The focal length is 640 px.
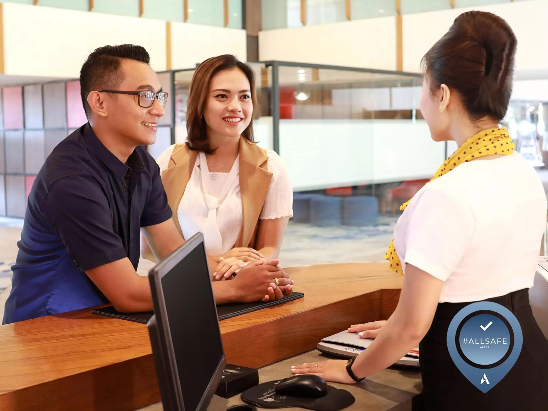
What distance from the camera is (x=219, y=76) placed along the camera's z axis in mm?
3025

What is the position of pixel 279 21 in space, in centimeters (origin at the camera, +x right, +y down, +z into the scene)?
(13, -403, 1414)

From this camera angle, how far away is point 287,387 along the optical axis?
1.66 metres

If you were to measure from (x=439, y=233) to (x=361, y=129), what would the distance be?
8.78 m

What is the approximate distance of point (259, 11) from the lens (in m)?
14.2

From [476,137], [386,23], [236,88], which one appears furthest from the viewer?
[386,23]

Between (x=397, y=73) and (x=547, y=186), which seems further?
(x=547, y=186)

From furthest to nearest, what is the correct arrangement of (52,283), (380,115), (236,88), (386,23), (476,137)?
(386,23), (380,115), (236,88), (52,283), (476,137)

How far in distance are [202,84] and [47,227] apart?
4.08 ft

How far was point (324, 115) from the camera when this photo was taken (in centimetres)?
921

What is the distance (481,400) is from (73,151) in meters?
1.41

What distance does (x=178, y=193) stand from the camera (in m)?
3.02

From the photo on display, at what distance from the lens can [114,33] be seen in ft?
37.9

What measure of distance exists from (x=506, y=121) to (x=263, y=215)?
59.9 inches

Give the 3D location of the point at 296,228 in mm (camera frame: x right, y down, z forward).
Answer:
(337, 340, 9633)

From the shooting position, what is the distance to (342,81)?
31.2 feet

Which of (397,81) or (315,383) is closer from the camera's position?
(315,383)

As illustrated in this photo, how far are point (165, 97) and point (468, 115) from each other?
1.17 metres

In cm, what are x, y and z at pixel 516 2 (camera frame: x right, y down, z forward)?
(421, -352, 1119)

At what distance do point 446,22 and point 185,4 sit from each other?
202 inches

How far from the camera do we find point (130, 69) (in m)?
2.23

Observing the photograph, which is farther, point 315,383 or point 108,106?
point 108,106

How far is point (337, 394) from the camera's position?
167 cm
